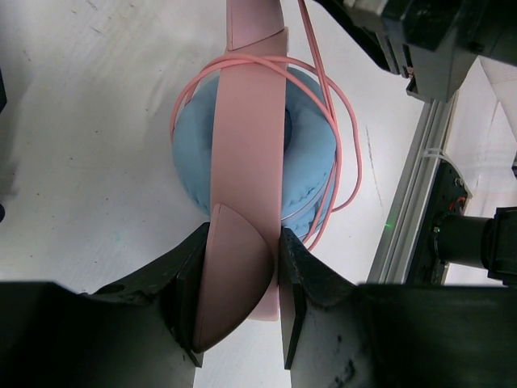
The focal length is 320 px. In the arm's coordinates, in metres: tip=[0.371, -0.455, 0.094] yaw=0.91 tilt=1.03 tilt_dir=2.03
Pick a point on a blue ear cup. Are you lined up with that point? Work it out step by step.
Blue ear cup: pixel (309, 141)
Going straight down, the gripper lands at: (180, 221)
Offset right in the image ≈ 0.024 m
Offset up in the image ≈ 0.043 m
Image right, in the arm's axes = (cos(yaw), sin(yaw)) = (cos(0.91), sin(0.91)) = (0.614, 0.790)
Image up, in the arm's axes = (-sin(yaw), cos(yaw)) = (-0.790, 0.614)
Move = offset right × image right + offset up × image up = 0.024 × (0.614, 0.790) + 0.043 × (-0.790, 0.614) = (-0.019, 0.045) m
New position = tip + move = (0.371, -0.455) + (-0.019, 0.045) = (0.352, -0.410) m
Distance to move = √((-0.019)² + 0.045²) = 0.049 m
Lined up (within 0.02 m)? 0.049 ≥ 0.02, so no
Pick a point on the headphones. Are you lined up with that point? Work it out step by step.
Headphones: pixel (255, 137)
Going straight down, the gripper lands at: (180, 221)
Offset right in the image ≈ -0.010 m (as if seen from straight overhead; perspective puts the point's pixel right of the landing spot)
Offset up in the image ≈ 0.040 m
Image right, in the arm's axes = (cos(yaw), sin(yaw)) = (cos(0.91), sin(0.91)) = (0.614, 0.790)
Image up, in the arm's axes = (-sin(yaw), cos(yaw)) = (-0.790, 0.614)
Move = offset right × image right + offset up × image up = -0.010 × (0.614, 0.790) + 0.040 × (-0.790, 0.614) = (-0.038, 0.017) m
New position = tip + move = (0.371, -0.455) + (-0.038, 0.017) = (0.333, -0.438) m
Distance to move = √((-0.038)² + 0.017²) = 0.042 m
Lined up (within 0.02 m)? 0.042 ≥ 0.02, so no
